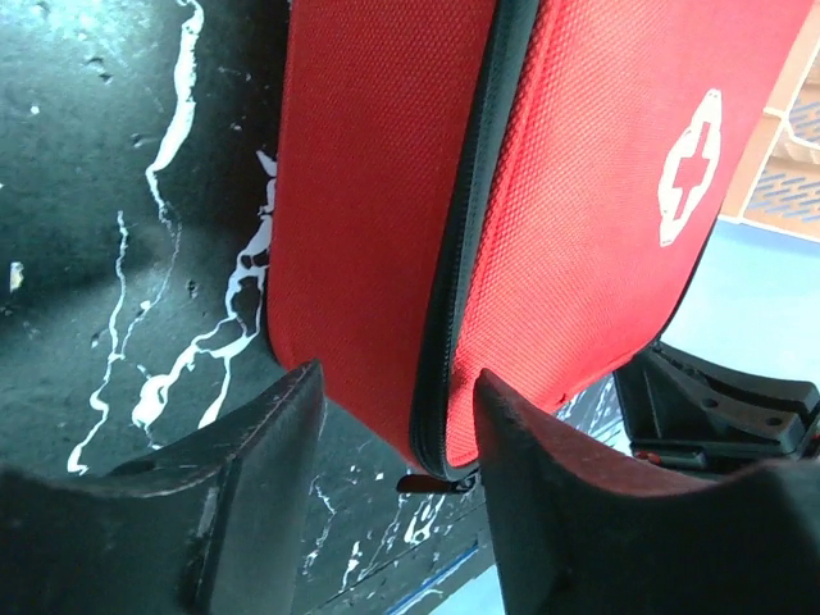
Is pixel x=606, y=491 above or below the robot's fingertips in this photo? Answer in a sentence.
Pixel x=606, y=491 appears below the robot's fingertips in the photo.
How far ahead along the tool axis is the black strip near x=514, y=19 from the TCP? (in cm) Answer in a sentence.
The black strip near x=514, y=19 lies ahead of the gripper tips, along the gripper axis, by 3.0 cm.
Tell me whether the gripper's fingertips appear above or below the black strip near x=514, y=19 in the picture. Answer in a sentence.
The gripper's fingertips appear below the black strip near x=514, y=19 in the picture.
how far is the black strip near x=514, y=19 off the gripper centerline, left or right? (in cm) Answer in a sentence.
The off-center distance of the black strip near x=514, y=19 from the gripper centerline is 2.5 cm to the right.
